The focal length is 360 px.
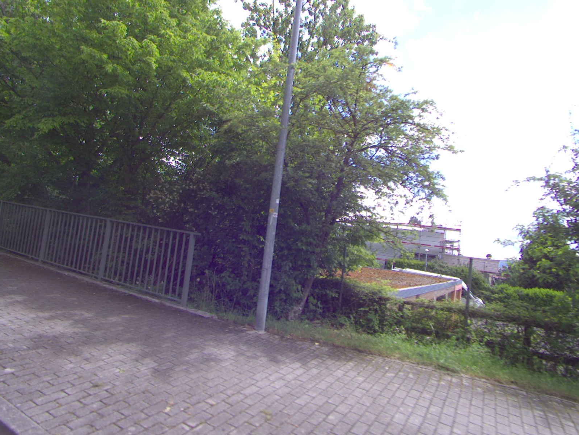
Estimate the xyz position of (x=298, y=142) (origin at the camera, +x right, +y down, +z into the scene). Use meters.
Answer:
(0.16, -1.25, 6.26)

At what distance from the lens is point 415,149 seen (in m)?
5.45

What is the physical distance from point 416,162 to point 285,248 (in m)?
2.44

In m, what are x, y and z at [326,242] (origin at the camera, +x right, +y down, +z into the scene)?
(0.66, 0.44, 6.46)

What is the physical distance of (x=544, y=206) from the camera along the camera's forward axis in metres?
5.00

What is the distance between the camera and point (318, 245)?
6.22m

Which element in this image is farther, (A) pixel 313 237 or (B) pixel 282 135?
(A) pixel 313 237

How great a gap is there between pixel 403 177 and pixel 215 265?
14.7 ft

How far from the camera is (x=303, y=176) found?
618cm

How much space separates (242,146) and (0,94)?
20.9ft

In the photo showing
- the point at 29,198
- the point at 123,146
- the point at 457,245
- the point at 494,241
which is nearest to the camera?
the point at 494,241

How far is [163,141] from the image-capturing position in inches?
306

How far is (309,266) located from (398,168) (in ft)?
7.54

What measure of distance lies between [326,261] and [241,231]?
181 cm

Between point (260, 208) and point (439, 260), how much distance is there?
3655 centimetres

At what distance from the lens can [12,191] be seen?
31.4ft

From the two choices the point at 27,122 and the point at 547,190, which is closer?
the point at 547,190

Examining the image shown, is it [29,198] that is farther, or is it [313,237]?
[29,198]

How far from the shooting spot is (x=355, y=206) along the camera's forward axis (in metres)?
6.27

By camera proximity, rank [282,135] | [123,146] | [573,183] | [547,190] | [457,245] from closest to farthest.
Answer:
[282,135], [573,183], [547,190], [123,146], [457,245]

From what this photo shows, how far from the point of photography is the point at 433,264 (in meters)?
32.1

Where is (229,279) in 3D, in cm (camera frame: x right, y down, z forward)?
(-127, 125, 750)

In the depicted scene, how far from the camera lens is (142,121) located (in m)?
7.36
